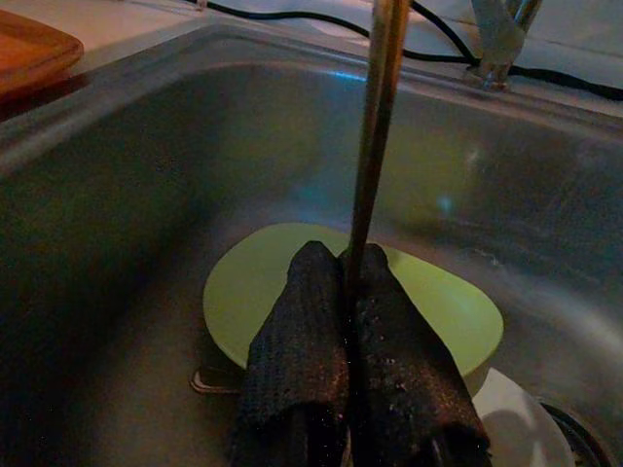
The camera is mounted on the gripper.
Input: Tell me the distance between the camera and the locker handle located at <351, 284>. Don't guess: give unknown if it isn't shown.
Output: unknown
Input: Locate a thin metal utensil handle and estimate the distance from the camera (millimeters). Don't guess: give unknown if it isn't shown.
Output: <378, 125>, 59 millimeters
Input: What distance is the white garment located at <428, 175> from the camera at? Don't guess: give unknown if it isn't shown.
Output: unknown
